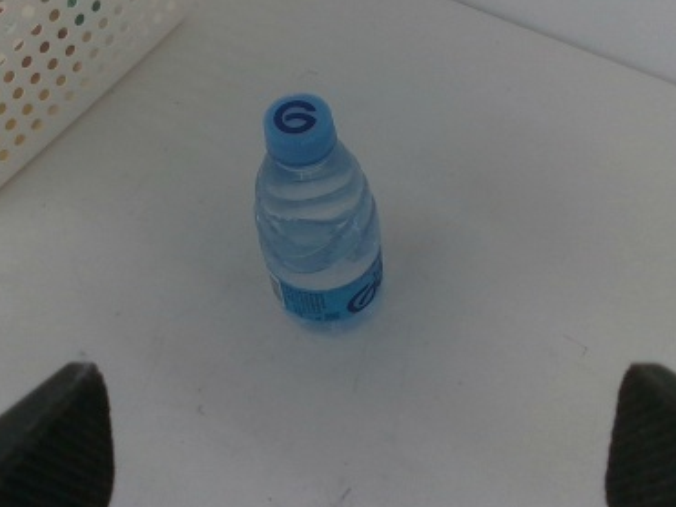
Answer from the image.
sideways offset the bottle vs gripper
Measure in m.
left 0.004

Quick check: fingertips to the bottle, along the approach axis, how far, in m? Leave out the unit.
0.260

